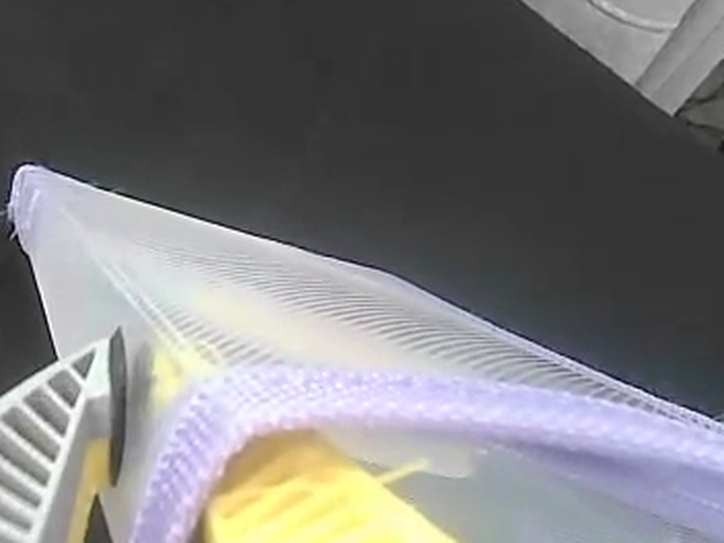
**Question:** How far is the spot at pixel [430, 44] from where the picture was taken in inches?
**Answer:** 16.0

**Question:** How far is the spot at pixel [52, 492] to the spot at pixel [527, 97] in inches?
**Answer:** 13.8

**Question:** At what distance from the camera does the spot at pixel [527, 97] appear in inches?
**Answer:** 16.5

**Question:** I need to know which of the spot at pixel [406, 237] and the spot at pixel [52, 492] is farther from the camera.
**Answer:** spot at pixel [406, 237]

